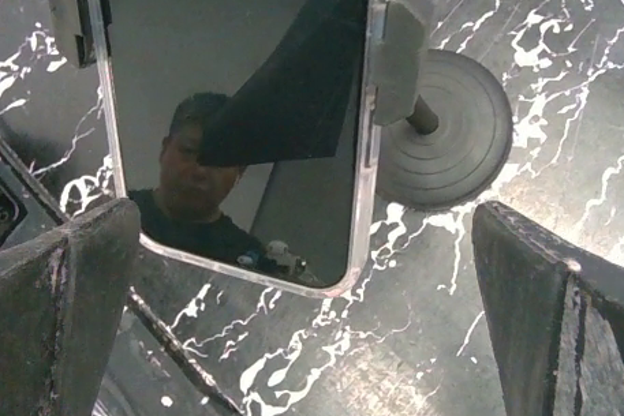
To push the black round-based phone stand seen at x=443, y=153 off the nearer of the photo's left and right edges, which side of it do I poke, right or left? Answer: left
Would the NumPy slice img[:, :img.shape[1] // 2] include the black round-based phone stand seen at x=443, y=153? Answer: no
